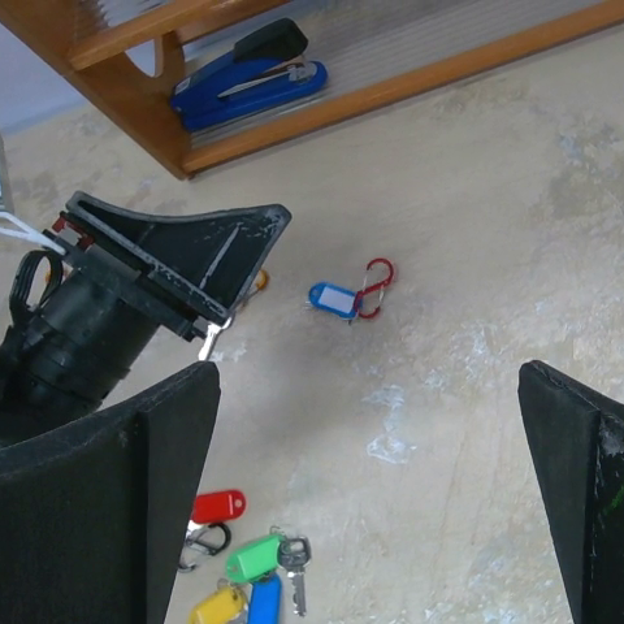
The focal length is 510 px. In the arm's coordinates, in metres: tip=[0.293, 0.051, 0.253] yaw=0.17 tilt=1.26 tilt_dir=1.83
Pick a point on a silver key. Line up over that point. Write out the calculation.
Silver key: at (294, 549)
Going straight down, the gripper lands at: (463, 452)
Error right in the image ≈ -0.128 m
Error up in the image ≈ -0.065 m
Image right, in the arm's axes = (cos(yaw), sin(yaw)) = (cos(0.17), sin(0.17)) = (0.986, 0.169)
Image up, in the arm's axes = (-sin(yaw), cos(yaw)) = (-0.169, 0.986)
Move = error right × image right + error up × image up = -0.128 × (0.986, 0.169) + (-0.065) × (-0.169, 0.986) = (-0.115, -0.086) m
New position = tip + move = (0.293, 0.051) + (-0.115, -0.086) = (0.178, -0.035) m
Distance to move = √((-0.115)² + (-0.086)²) = 0.144 m
Lined up before the move (within 0.02 m)? 0.144 ≥ 0.02, so no
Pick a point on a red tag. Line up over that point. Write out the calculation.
Red tag: at (225, 506)
Going straight down, the gripper lands at: (463, 452)
Error right in the image ≈ -0.185 m
Error up in the image ≈ -0.035 m
Image right, in the arm's axes = (cos(yaw), sin(yaw)) = (cos(0.17), sin(0.17)) = (0.986, 0.169)
Image up, in the arm's axes = (-sin(yaw), cos(yaw)) = (-0.169, 0.986)
Move = error right × image right + error up × image up = -0.185 × (0.986, 0.169) + (-0.035) × (-0.169, 0.986) = (-0.176, -0.066) m
New position = tip + move = (0.293, 0.051) + (-0.176, -0.066) = (0.117, -0.015) m
Distance to move = √((-0.176)² + (-0.066)²) = 0.188 m
Lined up before the move (within 0.02 m)? 0.188 ≥ 0.02, so no
